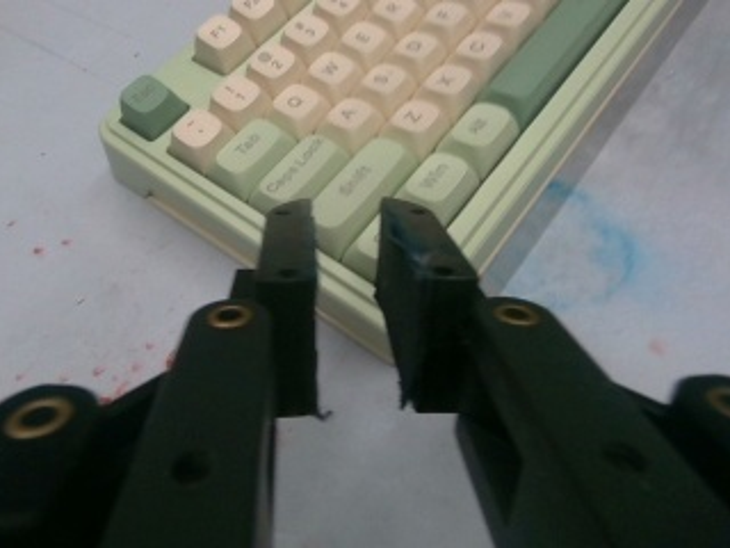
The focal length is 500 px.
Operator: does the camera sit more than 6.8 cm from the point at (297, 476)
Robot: yep
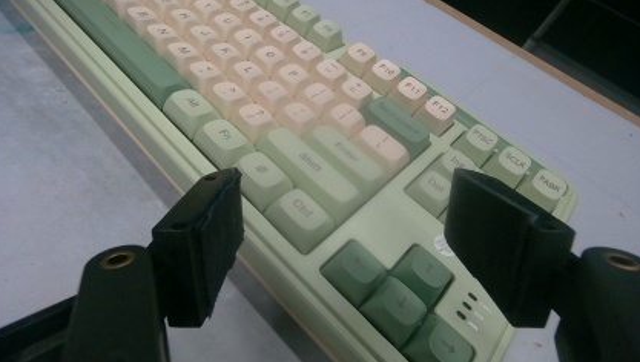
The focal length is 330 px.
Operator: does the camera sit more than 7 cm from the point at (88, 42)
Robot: yep
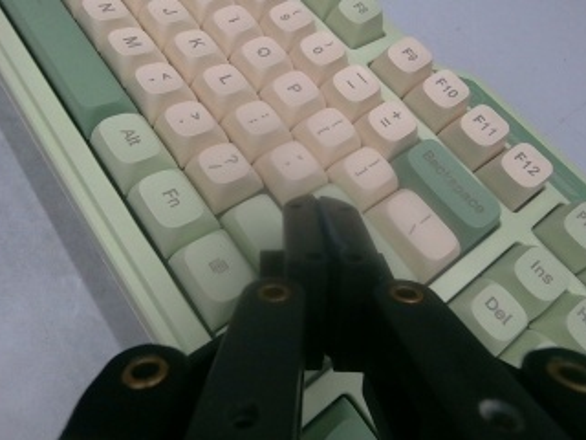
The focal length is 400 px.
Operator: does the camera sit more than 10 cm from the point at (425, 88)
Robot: yep
